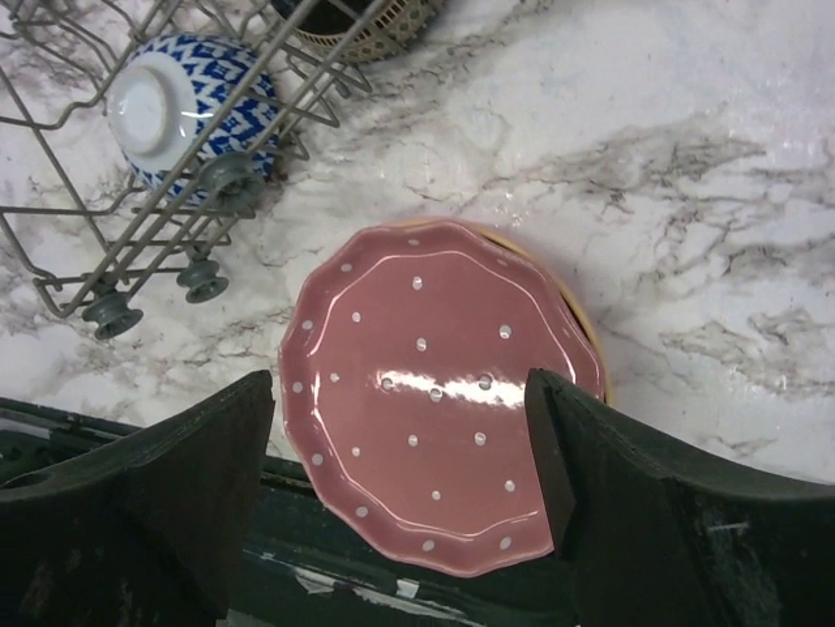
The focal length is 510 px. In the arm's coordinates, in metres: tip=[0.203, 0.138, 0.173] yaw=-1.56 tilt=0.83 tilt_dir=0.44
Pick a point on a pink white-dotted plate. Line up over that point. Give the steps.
Pink white-dotted plate: pixel (419, 332)
Spot straight below the gripper: (513, 322)
Offset right in the picture ~ -0.055 m
Offset up in the picture ~ -0.008 m
Picture right, in the arm's axes = (cos(yaw), sin(yaw)) = (cos(-1.56), sin(-1.56)) = (0.011, -1.000)
Picture up, in the arm's axes = (-sin(yaw), cos(yaw)) = (1.000, 0.011)
Move = offset right * picture right + offset up * picture up = -0.055 * (0.011, -1.000) + (-0.008) * (1.000, 0.011) = (-0.009, 0.055) m
Goal = tip + move = (0.203, 0.138) + (-0.009, 0.055) = (0.194, 0.193) m
Distance to move = sqrt((-0.009)**2 + 0.055**2) = 0.056 m
Lined up before the move (within 0.02 m)? 0.056 >= 0.02, so no
